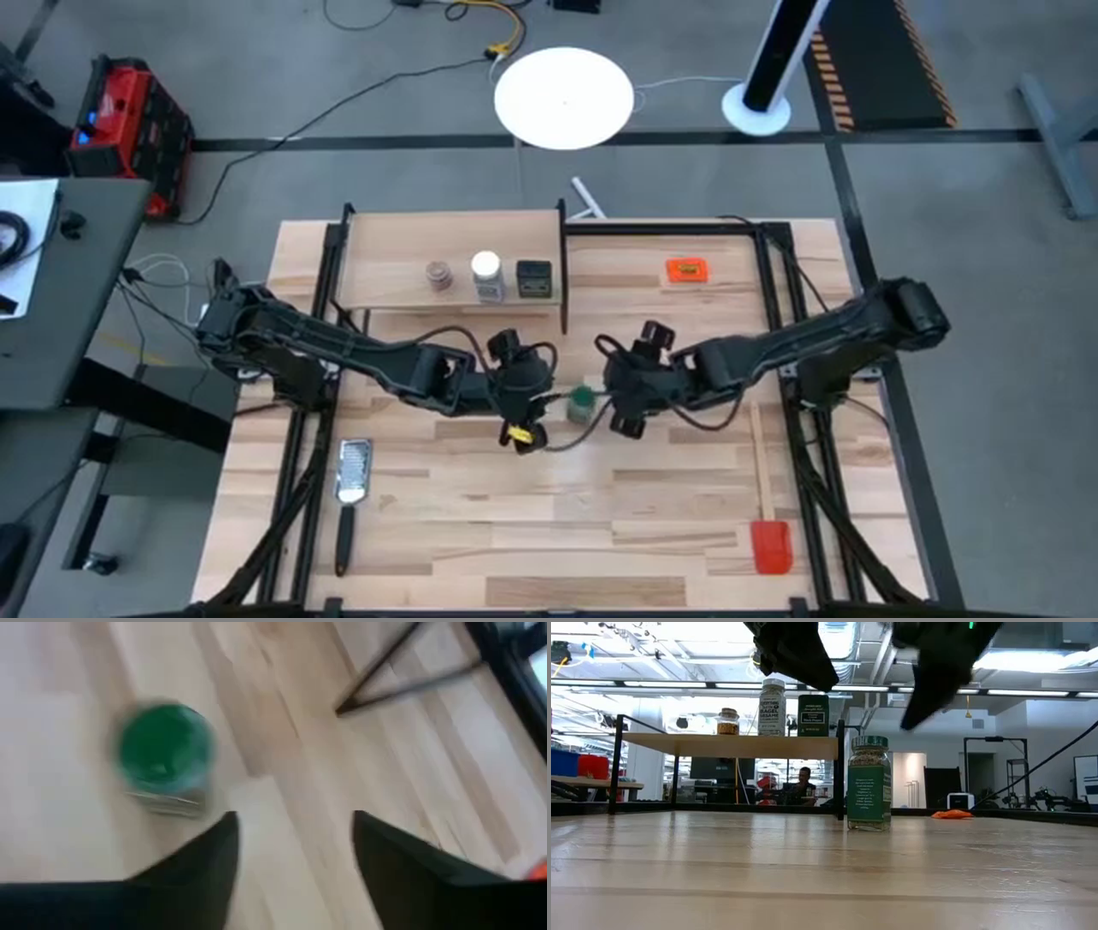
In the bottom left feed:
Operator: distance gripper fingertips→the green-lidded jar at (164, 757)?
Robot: 2.6 in in a straight line.
